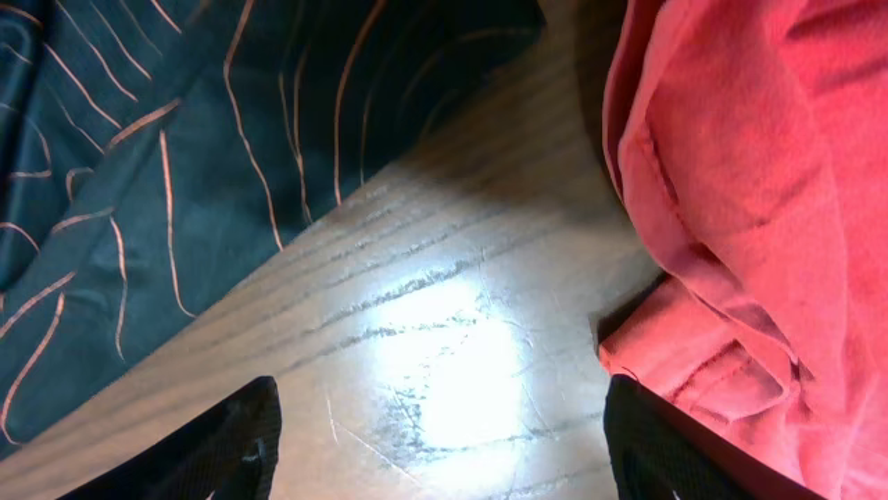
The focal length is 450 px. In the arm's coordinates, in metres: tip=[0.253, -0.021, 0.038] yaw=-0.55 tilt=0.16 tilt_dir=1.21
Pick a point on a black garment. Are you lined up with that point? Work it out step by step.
Black garment: pixel (204, 115)
Going straight down, the gripper lands at: (445, 310)
Offset right in the picture ≈ -0.065 m
Offset up in the picture ≈ 0.061 m
Picture right, in the arm's axes = (cos(yaw), sin(yaw)) = (cos(-0.55), sin(-0.55)) = (0.853, -0.523)
Picture up, in the arm's axes = (-sin(yaw), cos(yaw)) = (0.523, 0.853)
Move = offset right * picture right + offset up * picture up = -0.065 * (0.853, -0.523) + 0.061 * (0.523, 0.853) = (-0.024, 0.086) m
Goal = tip + move = (0.253, -0.021) + (-0.024, 0.086) = (0.229, 0.065) m
Distance to move = sqrt((-0.024)^2 + 0.086^2) = 0.089 m
Lined up (within 0.02 m)? 0.089 >= 0.02, so no
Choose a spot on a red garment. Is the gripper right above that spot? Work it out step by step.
Red garment: pixel (747, 96)
Going straight down, the gripper lands at: (445, 310)
Offset right in the picture ≈ 0.072 m
Offset up in the picture ≈ 0.066 m
Picture right, in the arm's axes = (cos(yaw), sin(yaw)) = (cos(-0.55), sin(-0.55)) = (0.853, -0.523)
Picture up, in the arm's axes = (-sin(yaw), cos(yaw)) = (0.523, 0.853)
Move = offset right * picture right + offset up * picture up = 0.072 * (0.853, -0.523) + 0.066 * (0.523, 0.853) = (0.096, 0.019) m
Goal = tip + move = (0.253, -0.021) + (0.096, 0.019) = (0.349, -0.002) m
Distance to move = sqrt(0.096^2 + 0.019^2) = 0.098 m
Lined up (within 0.02 m)? 0.098 >= 0.02, so no
